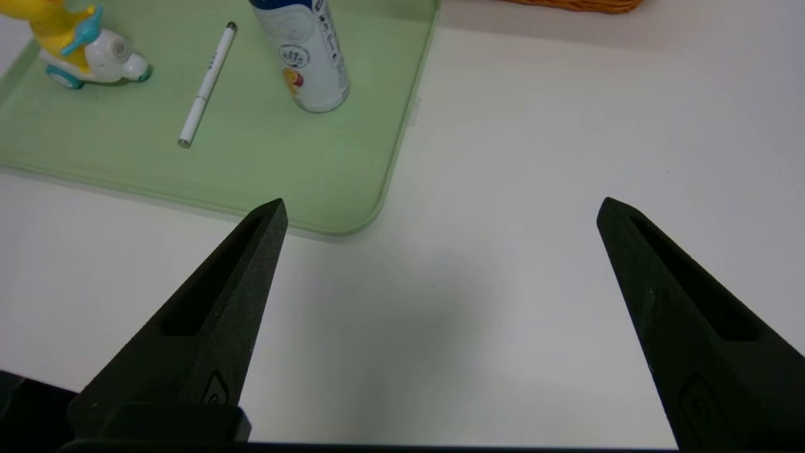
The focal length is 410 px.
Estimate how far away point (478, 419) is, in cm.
25.0
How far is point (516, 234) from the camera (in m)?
0.30
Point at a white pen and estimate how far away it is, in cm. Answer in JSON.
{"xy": [191, 124], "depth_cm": 34.4}
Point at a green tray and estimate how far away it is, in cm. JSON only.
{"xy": [93, 136], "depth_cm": 35.6}
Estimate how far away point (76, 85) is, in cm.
37.1
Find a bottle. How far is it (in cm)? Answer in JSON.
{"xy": [297, 24], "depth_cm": 26.2}
